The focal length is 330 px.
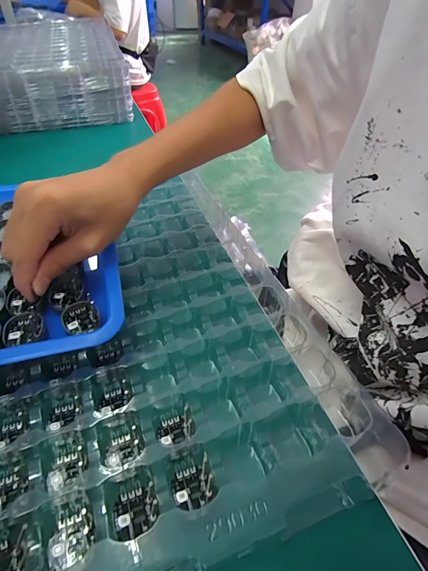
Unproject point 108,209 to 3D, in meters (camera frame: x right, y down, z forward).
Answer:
(-0.077, -0.056, 0.228)

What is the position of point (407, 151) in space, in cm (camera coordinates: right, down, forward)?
(11.7, -8.3, 19.9)

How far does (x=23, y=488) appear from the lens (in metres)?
0.193

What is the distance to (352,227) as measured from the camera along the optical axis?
9.80 inches

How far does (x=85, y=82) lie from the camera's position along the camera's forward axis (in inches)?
20.17

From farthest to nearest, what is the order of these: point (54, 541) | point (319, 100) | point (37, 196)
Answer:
point (319, 100), point (37, 196), point (54, 541)

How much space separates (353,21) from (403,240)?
15.9 cm

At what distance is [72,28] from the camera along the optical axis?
655 mm

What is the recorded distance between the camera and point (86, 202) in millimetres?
215

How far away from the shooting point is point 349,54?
0.776ft

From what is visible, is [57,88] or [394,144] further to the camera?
[57,88]

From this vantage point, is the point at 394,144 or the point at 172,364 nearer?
the point at 394,144

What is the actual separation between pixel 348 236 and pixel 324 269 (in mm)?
104

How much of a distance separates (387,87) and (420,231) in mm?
91

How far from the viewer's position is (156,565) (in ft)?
0.531

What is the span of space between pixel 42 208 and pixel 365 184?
218 millimetres

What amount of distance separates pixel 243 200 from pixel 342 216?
1.508 metres

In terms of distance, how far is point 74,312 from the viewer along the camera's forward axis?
9.30 inches

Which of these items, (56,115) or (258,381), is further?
(56,115)

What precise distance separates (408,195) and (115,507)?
24.3 cm

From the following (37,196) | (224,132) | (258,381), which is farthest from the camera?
(224,132)

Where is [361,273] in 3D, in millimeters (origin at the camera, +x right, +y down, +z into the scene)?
(116, -13, 272)

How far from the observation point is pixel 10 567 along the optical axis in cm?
16.8
